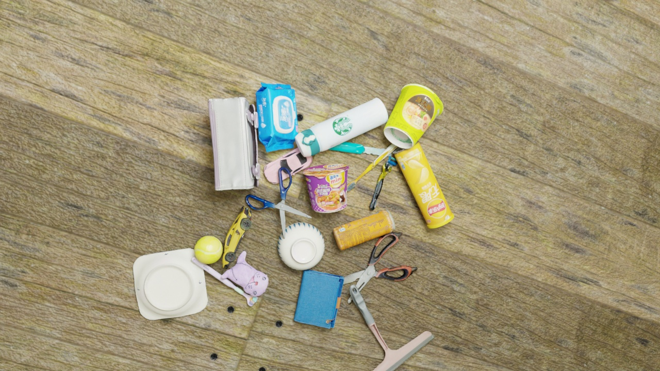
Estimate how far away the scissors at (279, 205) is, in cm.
111.8
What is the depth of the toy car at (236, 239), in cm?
111.4
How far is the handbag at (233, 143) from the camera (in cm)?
106.0
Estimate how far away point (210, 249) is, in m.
1.079
